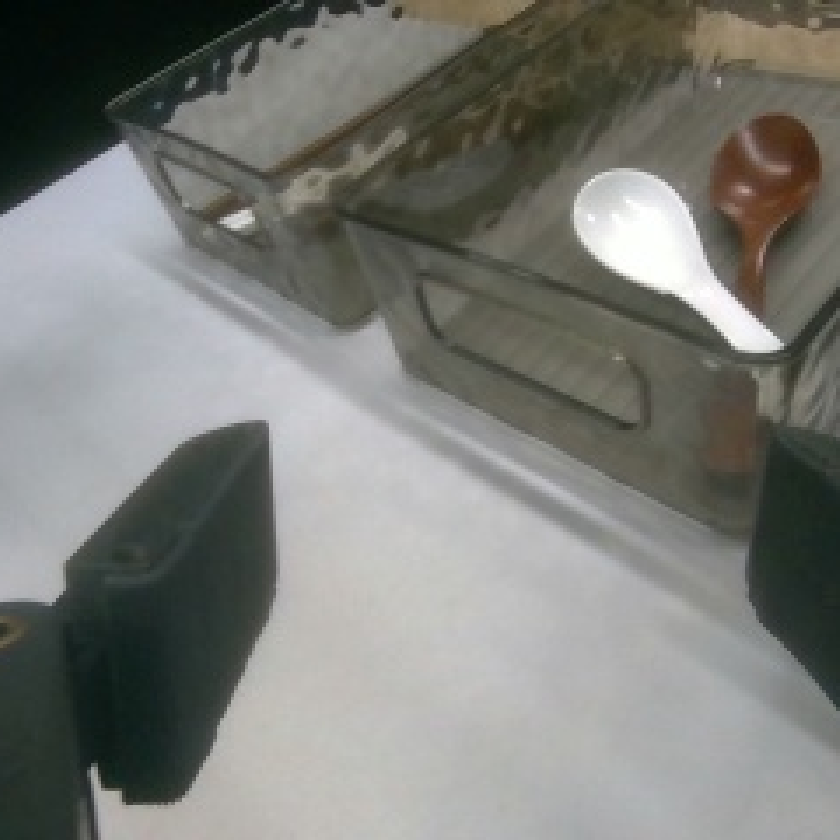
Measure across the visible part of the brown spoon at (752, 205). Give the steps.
Actual size ~ 3.2 cm
Edge pixels: (710, 187), (784, 220)
Size in the image = sqrt((784 - 710)**2 + (220 - 187)**2) = 81 px
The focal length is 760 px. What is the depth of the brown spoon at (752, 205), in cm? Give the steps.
Depth = focal length * actual size / size in the image = 760 * 3.2 / 81 = 30.0 cm
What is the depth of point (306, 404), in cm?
30.2
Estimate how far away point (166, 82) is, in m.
0.371
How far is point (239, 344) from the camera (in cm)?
33.8
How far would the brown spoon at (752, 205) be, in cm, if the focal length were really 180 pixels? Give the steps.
Depth = focal length * actual size / size in the image = 180 * 3.2 / 81 = 7.1 cm
